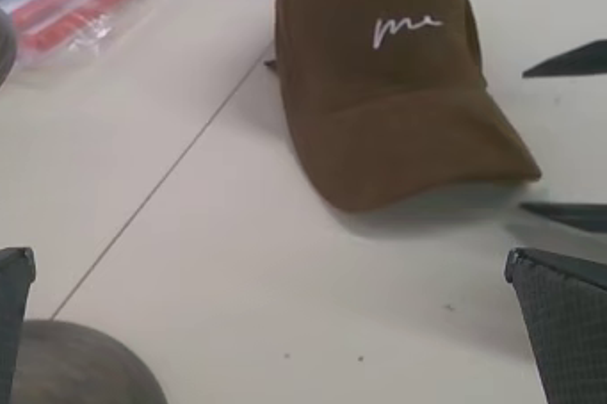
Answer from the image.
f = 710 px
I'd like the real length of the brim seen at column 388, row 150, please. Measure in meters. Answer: 0.12 m
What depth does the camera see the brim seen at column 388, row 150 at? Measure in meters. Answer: 0.40 m
